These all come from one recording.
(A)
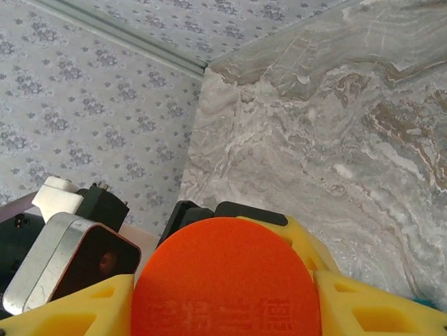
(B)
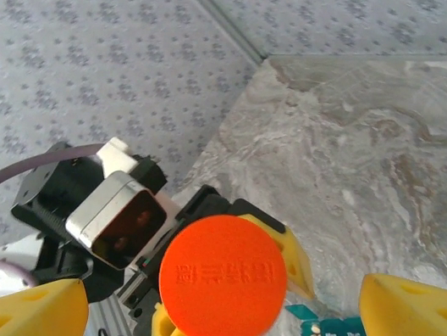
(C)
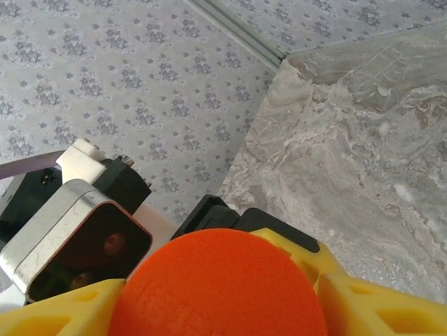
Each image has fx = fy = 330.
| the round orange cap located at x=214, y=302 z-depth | 73 millimeters. |
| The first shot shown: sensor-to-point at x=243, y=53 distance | 704 millimeters. |
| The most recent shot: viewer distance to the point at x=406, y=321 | 72 millimeters. |
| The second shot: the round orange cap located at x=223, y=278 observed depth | 125 millimeters. |
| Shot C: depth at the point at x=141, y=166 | 771 millimeters. |
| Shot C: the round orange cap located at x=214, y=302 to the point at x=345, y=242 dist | 430 millimeters. |
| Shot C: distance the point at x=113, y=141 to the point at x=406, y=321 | 728 millimeters. |
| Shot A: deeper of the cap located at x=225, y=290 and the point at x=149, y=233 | The point at x=149, y=233. |
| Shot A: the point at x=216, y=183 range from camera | 673 millimeters. |
